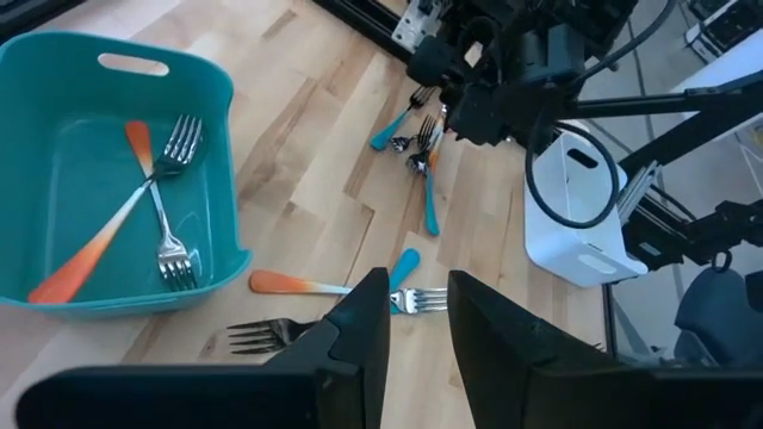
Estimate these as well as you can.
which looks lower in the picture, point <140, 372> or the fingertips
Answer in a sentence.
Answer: In the picture, point <140, 372> appears lower than the fingertips.
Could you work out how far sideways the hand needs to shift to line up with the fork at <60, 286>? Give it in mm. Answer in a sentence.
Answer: I need to move sideways to line up with the fork at <60, 286>, and the move is 208 mm to the left.
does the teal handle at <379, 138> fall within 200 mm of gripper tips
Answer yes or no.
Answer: No
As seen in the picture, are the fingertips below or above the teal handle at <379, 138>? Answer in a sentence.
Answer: In the picture, the fingertips are below the teal handle at <379, 138>.
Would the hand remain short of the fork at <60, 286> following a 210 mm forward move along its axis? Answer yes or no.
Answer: No
